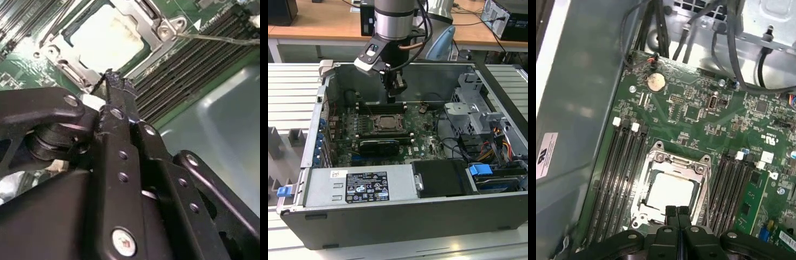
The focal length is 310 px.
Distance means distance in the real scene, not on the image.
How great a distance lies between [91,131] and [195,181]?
42 mm

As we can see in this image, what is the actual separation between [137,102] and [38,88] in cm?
15.5

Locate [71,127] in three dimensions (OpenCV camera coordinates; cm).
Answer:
(-2.1, -0.1, 10.8)

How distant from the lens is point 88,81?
0.23 meters

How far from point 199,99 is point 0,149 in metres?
0.20

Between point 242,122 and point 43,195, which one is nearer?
point 43,195

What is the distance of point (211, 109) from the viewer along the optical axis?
252 mm

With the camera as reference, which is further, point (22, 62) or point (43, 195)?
point (22, 62)

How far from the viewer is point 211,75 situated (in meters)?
0.25

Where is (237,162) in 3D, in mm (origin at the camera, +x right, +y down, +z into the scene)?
(67, 20, 202)

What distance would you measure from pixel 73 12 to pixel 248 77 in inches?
5.62

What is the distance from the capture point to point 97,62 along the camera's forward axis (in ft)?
0.74

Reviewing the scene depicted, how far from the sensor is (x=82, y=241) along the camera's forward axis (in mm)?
66

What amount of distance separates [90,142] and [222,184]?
5.1 centimetres

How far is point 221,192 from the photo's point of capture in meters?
0.11

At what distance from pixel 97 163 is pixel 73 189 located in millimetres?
12

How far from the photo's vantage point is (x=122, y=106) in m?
0.14

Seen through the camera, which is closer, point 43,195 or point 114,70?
point 43,195

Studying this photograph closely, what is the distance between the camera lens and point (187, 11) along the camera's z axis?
218 mm

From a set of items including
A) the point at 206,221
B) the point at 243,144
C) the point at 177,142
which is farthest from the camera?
the point at 177,142

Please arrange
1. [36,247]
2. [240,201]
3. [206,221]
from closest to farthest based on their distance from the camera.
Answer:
[36,247] < [206,221] < [240,201]

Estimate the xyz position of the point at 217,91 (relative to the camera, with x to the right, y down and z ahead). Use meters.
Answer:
(0.070, -0.032, 0.256)

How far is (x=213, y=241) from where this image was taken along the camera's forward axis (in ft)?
0.26
